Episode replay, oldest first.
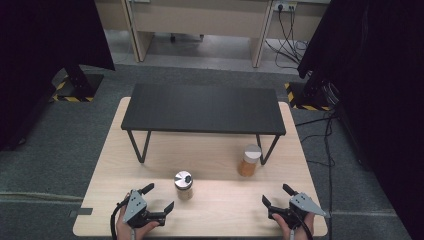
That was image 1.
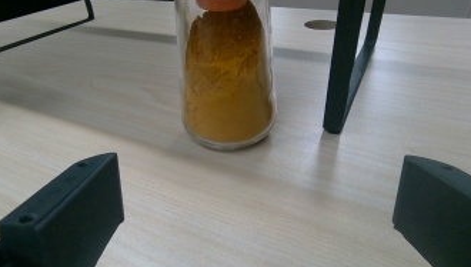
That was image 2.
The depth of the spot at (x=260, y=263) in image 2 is 4 inches.
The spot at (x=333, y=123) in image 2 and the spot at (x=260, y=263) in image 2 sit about 3 inches from each other.
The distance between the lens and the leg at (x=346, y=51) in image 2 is 5 inches.
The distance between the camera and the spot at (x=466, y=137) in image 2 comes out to 6 inches.
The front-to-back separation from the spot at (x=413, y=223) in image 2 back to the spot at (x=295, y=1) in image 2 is 63 inches.
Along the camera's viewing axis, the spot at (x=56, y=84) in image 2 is 8 inches out.
